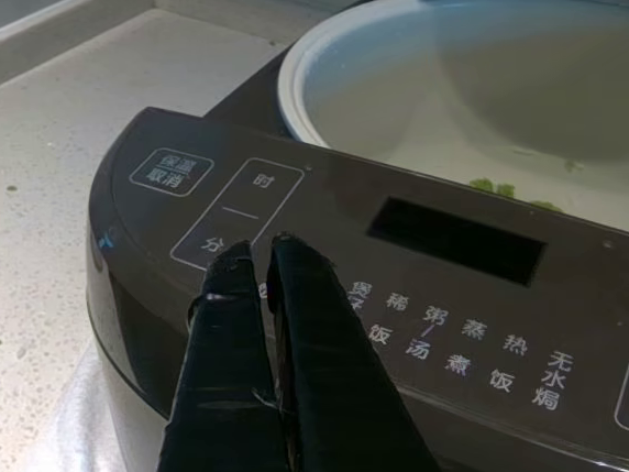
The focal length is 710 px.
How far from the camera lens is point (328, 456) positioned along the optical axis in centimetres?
8.0

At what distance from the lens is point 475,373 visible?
0.149 meters

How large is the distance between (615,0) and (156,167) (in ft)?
0.930

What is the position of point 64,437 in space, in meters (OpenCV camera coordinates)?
(-0.119, 0.096, 0.318)

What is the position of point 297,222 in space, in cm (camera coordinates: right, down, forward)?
(-0.5, -0.3, 18.5)

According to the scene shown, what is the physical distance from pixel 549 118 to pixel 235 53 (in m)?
0.302

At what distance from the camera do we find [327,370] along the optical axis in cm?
9.5

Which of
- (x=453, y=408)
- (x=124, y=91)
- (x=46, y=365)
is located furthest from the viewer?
(x=124, y=91)

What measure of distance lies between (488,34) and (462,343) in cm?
26.8

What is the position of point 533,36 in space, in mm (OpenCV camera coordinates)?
(112, -102, 395)

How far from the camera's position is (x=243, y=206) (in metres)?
0.189

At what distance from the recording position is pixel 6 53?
594 millimetres

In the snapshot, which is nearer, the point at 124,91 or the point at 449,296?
the point at 449,296

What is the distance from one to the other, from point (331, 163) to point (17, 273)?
10.59 inches

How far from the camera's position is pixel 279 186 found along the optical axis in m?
0.197

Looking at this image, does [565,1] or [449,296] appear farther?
[565,1]

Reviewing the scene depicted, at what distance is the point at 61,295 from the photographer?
390 millimetres

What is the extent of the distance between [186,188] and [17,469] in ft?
0.635

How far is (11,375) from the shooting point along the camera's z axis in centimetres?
34.6

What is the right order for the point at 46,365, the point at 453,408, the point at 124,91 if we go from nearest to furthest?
1. the point at 453,408
2. the point at 46,365
3. the point at 124,91

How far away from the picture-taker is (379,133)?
0.371 m

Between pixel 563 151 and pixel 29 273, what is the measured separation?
310 mm

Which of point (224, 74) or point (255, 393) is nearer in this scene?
point (255, 393)
